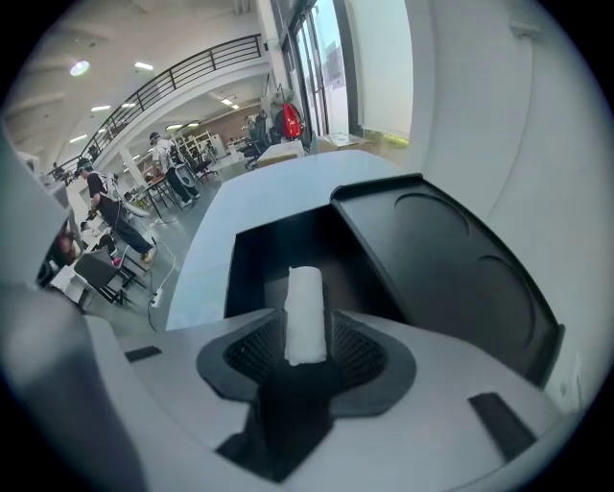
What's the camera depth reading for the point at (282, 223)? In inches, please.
7 inches

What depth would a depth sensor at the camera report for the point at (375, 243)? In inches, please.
4 inches

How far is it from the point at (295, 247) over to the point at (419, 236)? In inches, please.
6 inches

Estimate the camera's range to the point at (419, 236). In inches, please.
4 inches

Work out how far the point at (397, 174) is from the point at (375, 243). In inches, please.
15 inches

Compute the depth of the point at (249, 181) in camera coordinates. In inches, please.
18 inches

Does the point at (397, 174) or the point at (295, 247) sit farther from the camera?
The point at (397, 174)

